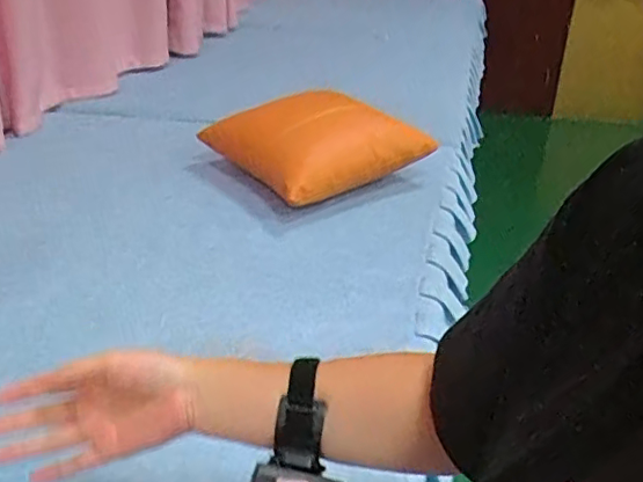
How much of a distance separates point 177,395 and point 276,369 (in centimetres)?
7.9

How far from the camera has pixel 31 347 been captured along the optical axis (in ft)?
3.069

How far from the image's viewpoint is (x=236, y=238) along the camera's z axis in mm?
1134

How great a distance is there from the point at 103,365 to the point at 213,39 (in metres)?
2.222

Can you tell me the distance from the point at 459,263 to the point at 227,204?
0.440 meters

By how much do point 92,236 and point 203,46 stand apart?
5.085ft

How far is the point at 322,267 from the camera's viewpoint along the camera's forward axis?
1.077 meters

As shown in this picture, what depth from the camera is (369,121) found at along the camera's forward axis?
1.347 m

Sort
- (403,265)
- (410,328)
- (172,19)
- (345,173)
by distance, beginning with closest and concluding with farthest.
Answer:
(410,328), (403,265), (345,173), (172,19)

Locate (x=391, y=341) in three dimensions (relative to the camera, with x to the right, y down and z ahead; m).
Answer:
(0.098, 0.142, 0.927)

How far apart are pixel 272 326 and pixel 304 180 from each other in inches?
14.13

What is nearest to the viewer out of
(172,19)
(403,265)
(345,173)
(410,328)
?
(410,328)

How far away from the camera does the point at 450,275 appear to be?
1115mm

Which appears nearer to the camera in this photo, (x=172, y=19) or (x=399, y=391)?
(x=399, y=391)

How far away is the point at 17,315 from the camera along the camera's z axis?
0.958 m

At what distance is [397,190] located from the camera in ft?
4.363

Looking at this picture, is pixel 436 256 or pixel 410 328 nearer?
pixel 410 328

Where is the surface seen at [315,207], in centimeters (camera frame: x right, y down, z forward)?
(-1.1, -6.2, 122.7)

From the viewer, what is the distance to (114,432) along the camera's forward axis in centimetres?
52.5

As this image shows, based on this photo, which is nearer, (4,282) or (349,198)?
(4,282)

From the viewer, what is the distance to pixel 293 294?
1.009 m

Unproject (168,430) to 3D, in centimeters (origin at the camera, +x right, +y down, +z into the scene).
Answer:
(-12.0, 14.9, 51.6)

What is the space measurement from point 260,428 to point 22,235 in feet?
2.654
